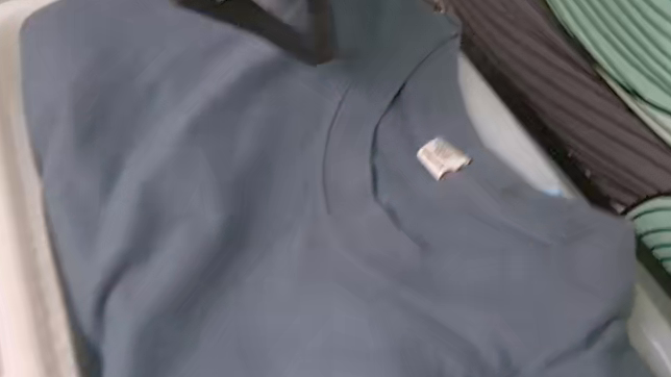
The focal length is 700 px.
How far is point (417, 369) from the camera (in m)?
0.267
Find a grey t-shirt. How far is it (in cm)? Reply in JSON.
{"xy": [353, 328], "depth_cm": 28.2}
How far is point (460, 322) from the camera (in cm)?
28.7
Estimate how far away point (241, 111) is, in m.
0.350
